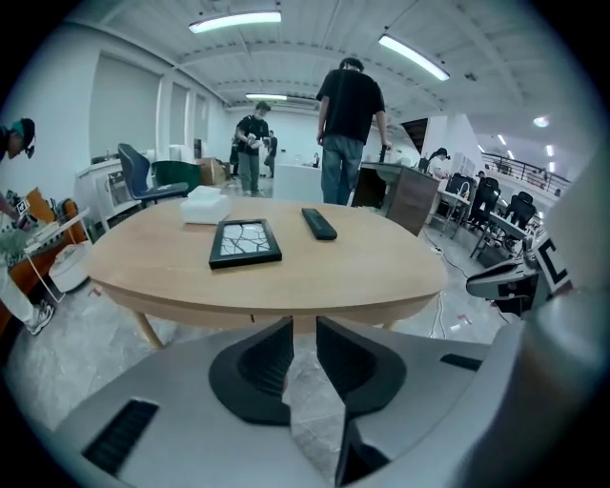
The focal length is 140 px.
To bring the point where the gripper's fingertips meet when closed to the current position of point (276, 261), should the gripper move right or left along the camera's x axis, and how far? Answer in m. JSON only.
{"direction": "left", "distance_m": 0.051}

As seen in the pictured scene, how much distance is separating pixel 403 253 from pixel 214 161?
13.963ft

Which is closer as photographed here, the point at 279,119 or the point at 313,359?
the point at 313,359

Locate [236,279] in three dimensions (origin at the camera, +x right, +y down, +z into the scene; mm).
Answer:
(-92, 47, 186)

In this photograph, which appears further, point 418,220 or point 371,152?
point 371,152

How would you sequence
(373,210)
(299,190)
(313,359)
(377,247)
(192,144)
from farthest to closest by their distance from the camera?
(192,144), (299,190), (373,210), (313,359), (377,247)

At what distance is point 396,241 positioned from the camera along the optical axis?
1.197 feet

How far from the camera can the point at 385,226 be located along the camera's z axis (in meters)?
0.46

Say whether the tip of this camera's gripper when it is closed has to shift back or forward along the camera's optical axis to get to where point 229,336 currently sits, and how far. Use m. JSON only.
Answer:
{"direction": "back", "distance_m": 0.038}

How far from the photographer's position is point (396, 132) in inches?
153.85

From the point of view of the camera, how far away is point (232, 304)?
0.15 meters

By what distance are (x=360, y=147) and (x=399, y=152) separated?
5.23 metres

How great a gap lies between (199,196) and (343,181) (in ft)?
4.32

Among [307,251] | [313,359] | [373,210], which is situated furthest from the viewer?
[373,210]

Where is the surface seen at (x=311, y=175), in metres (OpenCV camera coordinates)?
(0.106, -0.968, 1.877)

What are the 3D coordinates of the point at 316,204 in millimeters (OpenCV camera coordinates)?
(54, -168, 571)

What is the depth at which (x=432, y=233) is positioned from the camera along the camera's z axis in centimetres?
204.5

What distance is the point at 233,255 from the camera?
0.21 m

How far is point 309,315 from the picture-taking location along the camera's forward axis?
0.562 feet

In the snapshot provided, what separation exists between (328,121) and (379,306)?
1.35 metres

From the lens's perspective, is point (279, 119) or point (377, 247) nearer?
point (377, 247)

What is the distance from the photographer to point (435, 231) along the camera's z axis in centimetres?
219.6

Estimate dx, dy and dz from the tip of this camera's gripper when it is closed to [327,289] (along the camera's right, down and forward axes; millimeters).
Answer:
(25, 7, 84)

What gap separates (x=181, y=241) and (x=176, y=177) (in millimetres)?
2820

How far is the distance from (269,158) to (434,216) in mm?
5003

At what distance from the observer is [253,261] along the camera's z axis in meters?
0.21

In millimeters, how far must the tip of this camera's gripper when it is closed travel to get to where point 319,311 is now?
67
